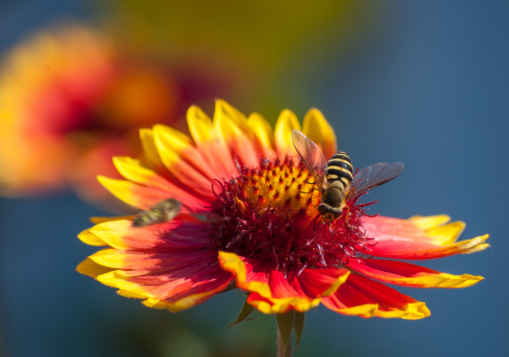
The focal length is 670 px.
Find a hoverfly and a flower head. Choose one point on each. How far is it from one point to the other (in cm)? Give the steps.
Hoverfly: pixel (339, 176), depth ≈ 10.0 cm
Flower head: pixel (261, 225), depth ≈ 9.7 cm
Gap across the image ≈ 1.4 cm
Depth gap = 10.0 - 9.7 = 0.3 cm
Distance = sqrt(gap across the image^2 + depth gap^2) = sqrt(1.4^2 + 0.3^2) = 1.4 cm
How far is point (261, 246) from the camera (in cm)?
9.6
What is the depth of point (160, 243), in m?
0.10
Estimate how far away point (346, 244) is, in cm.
10.2
